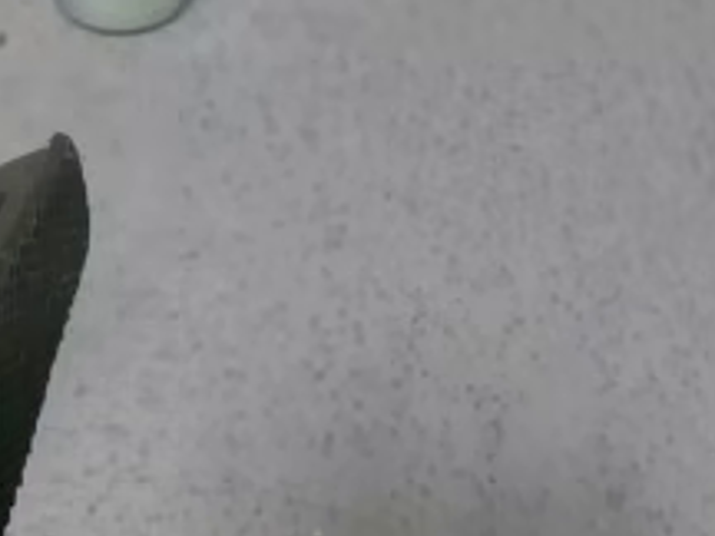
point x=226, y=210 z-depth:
47.4 centimeters
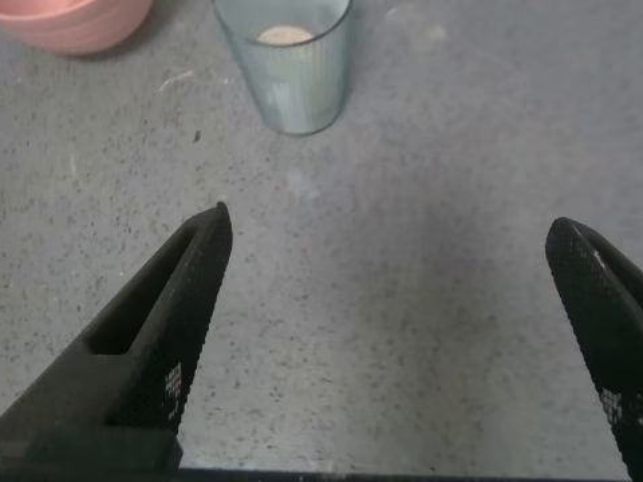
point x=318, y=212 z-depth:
33.2 centimeters
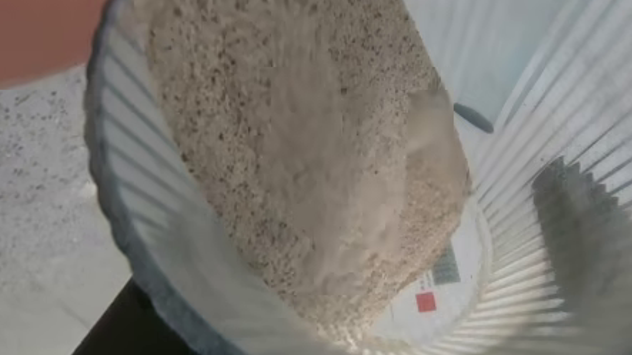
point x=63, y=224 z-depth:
32.1 centimeters
